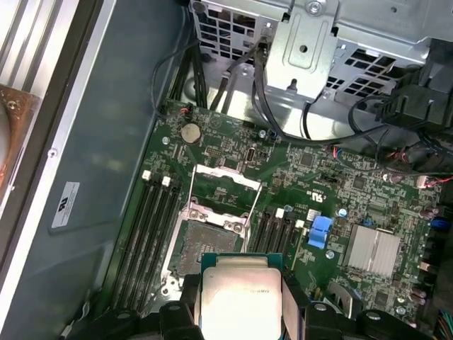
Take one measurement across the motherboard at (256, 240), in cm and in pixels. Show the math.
Real size ≈ 30.6 cm
Edges: (129, 202), (423, 292)
Size in pixels = √((423 - 129)² + (292 - 202)²) = 307 px
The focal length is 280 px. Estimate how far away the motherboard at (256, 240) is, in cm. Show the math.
Distance = focal length × real size / size in pixels = 280 × 30.6 / 307 = 27.9 cm
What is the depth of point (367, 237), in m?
0.271
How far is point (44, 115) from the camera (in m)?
0.143
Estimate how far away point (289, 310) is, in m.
0.130
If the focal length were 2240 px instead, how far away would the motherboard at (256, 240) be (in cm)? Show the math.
Distance = focal length × real size / size in pixels = 2240 × 30.6 / 307 = 223.3 cm
